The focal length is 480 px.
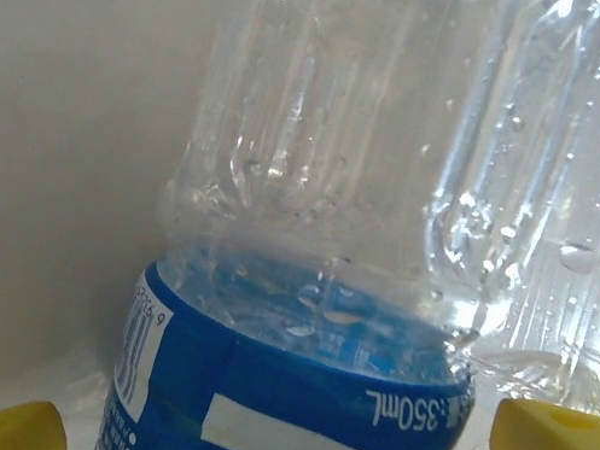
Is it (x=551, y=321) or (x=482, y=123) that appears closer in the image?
(x=482, y=123)

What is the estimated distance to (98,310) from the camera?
105 millimetres

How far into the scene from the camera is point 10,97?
9.0 cm

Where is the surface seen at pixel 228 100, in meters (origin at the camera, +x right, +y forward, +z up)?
(-0.016, 0.107, 0.028)

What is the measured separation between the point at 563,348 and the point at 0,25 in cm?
19.1

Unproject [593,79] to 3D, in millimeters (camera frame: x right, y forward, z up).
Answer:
(87, 149, 43)

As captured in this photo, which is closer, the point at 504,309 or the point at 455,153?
the point at 455,153

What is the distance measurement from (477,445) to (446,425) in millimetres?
109

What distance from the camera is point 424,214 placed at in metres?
0.134

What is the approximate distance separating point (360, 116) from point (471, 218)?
48 mm

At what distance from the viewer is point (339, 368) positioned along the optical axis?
0.070 m

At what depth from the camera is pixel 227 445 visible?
0.217ft

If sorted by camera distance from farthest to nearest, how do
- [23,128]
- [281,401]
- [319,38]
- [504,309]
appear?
[504,309], [319,38], [23,128], [281,401]

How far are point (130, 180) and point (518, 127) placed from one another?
0.108m

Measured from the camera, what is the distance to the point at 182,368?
69 mm

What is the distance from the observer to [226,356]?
0.222 feet

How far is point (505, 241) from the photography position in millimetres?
149
